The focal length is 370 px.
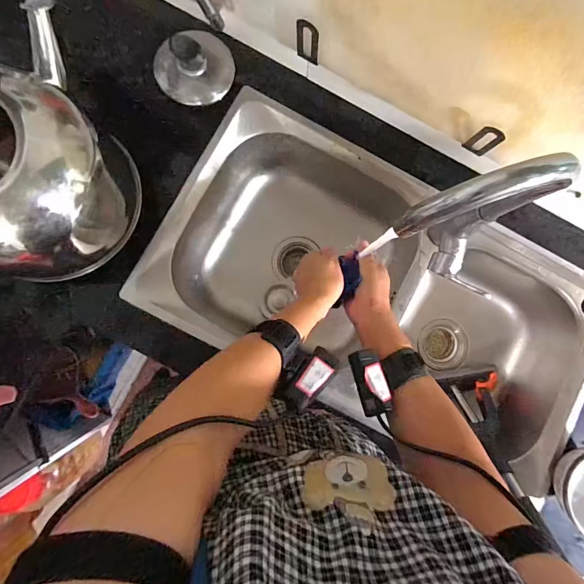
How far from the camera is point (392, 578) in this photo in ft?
0.78

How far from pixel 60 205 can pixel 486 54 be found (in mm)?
497

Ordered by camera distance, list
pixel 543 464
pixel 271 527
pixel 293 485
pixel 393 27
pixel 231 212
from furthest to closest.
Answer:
pixel 231 212
pixel 543 464
pixel 393 27
pixel 293 485
pixel 271 527

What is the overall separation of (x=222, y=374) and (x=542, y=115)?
1.422 ft

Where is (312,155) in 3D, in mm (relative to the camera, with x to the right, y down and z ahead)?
(39, -243, 644)

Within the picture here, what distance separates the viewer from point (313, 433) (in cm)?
44.7

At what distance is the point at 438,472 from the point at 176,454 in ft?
0.86

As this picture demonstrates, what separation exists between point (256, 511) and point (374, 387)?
0.633 feet

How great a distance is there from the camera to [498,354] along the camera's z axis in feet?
2.43

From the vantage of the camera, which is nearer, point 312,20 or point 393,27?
point 393,27

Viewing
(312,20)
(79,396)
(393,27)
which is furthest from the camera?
(79,396)

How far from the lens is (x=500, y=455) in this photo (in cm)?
57.8

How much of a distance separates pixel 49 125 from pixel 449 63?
449 mm

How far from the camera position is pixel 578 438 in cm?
57.3

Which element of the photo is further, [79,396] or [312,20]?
[79,396]

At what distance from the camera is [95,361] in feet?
3.48

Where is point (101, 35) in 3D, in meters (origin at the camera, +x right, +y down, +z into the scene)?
(-0.322, -0.443, 0.651)

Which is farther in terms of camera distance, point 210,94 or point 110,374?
point 110,374

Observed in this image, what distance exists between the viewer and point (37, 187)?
43.5cm

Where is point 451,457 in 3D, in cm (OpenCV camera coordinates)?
(16.5, 16.7, 37.4)

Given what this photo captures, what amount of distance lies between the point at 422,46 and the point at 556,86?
0.14 metres

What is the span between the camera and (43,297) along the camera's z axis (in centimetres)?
93.2

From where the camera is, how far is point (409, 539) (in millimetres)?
263
